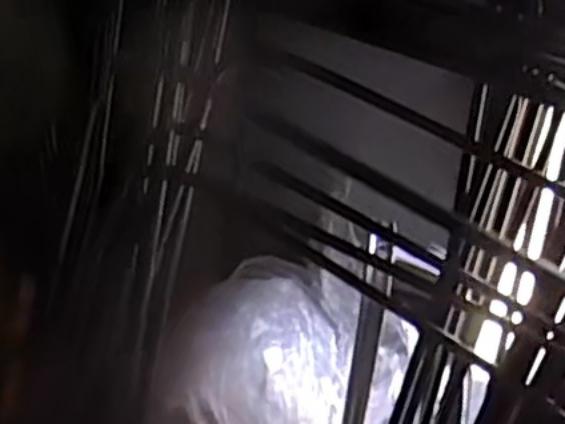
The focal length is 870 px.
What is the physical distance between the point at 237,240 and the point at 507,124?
1.609 feet

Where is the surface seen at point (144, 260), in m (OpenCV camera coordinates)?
(-0.120, 0.043, 0.779)

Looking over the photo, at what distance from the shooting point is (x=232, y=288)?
1056 mm

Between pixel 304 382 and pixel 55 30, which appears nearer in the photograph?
pixel 55 30

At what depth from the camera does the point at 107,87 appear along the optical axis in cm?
76.1

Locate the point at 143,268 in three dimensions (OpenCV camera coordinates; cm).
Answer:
(-12.2, 5.0, 78.0)

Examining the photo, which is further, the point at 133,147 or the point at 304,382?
the point at 304,382

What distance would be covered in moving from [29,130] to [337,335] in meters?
0.443

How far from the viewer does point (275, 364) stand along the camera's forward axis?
3.017 ft

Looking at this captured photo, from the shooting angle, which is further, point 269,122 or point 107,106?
point 269,122

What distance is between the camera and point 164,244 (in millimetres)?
761

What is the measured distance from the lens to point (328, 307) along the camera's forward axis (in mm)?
1085

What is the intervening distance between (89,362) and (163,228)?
153 millimetres

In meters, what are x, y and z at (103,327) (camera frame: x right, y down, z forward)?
(-0.162, 0.105, 0.809)

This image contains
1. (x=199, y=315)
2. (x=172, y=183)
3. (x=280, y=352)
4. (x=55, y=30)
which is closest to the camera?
(x=172, y=183)

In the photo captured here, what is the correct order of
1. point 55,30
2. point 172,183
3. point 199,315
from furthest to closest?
1. point 199,315
2. point 55,30
3. point 172,183

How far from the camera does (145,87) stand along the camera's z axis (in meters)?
0.755

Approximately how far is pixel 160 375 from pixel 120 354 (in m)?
0.198

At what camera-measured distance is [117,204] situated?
785mm

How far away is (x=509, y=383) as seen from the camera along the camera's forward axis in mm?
742

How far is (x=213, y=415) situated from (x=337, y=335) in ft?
0.650

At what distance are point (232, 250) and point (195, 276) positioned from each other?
5.5cm

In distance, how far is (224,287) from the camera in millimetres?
1066
